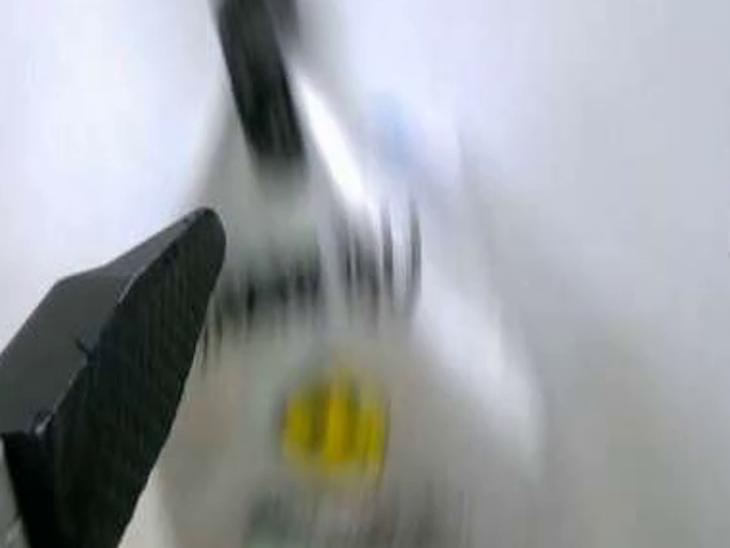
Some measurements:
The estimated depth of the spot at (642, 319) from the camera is 41.9 centimetres.
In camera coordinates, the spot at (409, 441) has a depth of 41.2 centimetres.
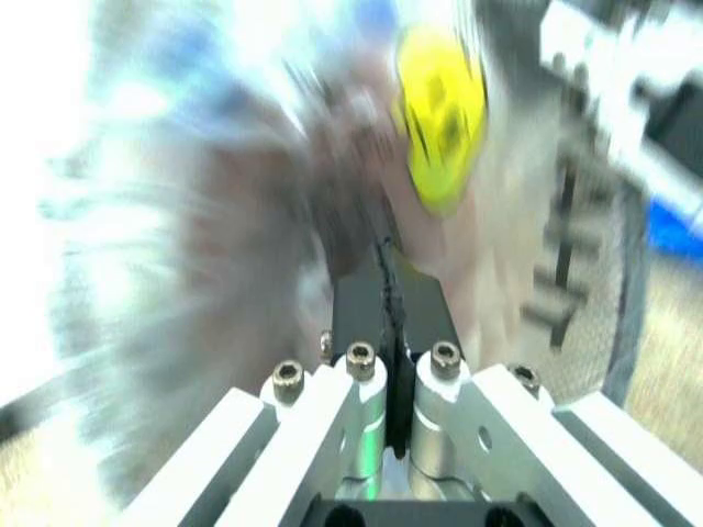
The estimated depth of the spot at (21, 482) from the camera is 44.7 centimetres.
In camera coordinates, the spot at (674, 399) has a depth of 42.6 centimetres.
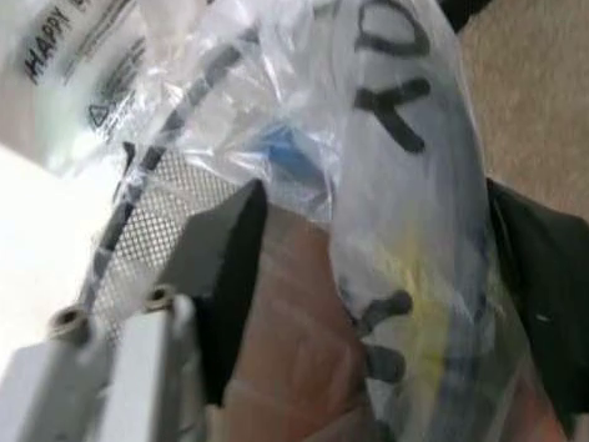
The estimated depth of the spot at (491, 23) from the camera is 43.5 centimetres.
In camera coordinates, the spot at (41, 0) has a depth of 35.8 centimetres.
